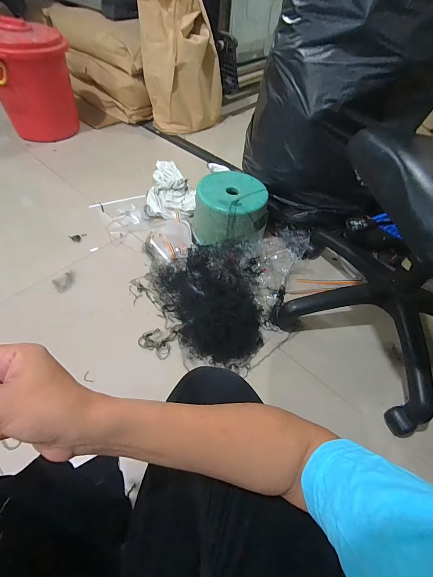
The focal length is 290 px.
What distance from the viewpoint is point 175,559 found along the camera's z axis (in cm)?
36.7

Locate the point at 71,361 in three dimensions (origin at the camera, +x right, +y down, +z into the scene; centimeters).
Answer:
(-34.6, 17.2, 68.5)

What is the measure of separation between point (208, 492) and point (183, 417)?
13.8cm

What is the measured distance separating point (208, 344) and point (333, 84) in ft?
2.496

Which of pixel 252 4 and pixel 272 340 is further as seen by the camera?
pixel 252 4

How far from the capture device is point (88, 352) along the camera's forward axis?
714mm

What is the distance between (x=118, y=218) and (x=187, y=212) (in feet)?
0.818

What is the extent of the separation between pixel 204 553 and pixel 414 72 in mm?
1104

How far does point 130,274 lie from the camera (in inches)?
34.62

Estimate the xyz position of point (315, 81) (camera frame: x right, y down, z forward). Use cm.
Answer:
(27.0, -56.8, 77.3)

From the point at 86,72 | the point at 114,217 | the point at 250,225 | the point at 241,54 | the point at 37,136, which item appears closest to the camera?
the point at 250,225

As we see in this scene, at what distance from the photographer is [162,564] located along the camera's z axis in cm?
37.5

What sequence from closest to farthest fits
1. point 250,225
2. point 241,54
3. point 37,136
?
point 250,225, point 37,136, point 241,54

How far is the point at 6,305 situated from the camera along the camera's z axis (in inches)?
29.85

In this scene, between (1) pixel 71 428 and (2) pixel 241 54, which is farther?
(2) pixel 241 54

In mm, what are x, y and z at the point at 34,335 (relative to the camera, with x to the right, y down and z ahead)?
(-447, 115, 707)

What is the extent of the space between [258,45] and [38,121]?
1255mm

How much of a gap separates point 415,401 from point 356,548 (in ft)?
1.674

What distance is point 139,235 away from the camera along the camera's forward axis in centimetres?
98.5

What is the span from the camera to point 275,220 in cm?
103.6

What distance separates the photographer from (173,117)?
1412 mm

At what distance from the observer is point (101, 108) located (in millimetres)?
1493

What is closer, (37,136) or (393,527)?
(393,527)
